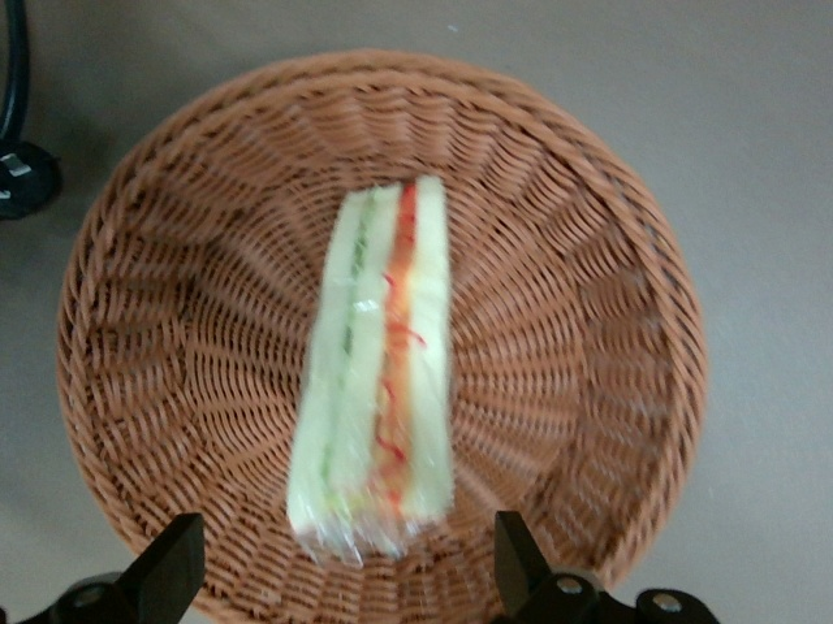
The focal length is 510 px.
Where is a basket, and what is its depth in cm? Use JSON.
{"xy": [189, 295], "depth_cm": 25.1}
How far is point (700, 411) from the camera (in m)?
0.22
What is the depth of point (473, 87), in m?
0.20
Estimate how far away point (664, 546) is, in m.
0.29
